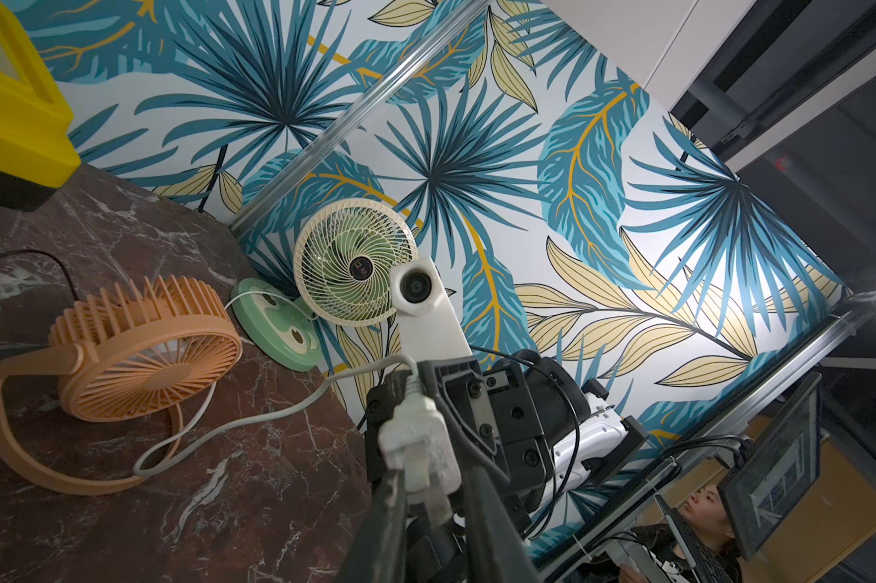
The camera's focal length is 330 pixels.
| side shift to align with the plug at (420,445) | Left 0.4 centimeters |
